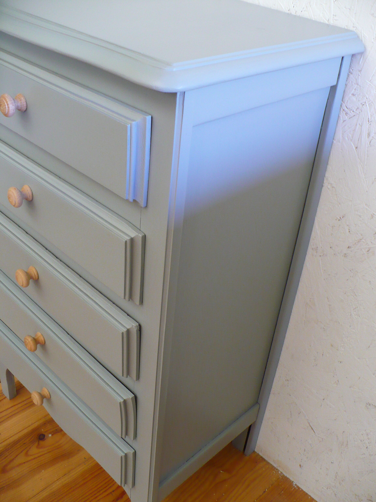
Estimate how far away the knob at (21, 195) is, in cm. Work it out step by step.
Endpoints: (7, 196), (33, 196)
True span ≈ 4.3 cm
Span in the image = 33 - 7 = 26 px
Focal length ≈ 540 px
Distance from the camera = focal length × true span / span in the image = 540 × 4.3 / 26 = 89.3 cm
